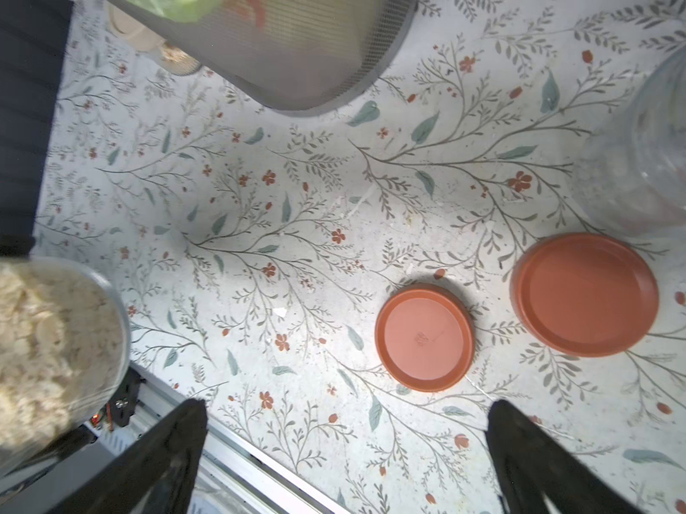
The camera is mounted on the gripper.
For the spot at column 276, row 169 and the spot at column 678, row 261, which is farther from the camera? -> the spot at column 276, row 169
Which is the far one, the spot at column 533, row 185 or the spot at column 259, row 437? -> The spot at column 259, row 437 is more distant.
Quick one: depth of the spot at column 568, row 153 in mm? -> 218 mm.
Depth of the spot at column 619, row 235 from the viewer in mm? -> I'd estimate 205 mm.
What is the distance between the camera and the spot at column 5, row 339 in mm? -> I'd estimate 119 mm.
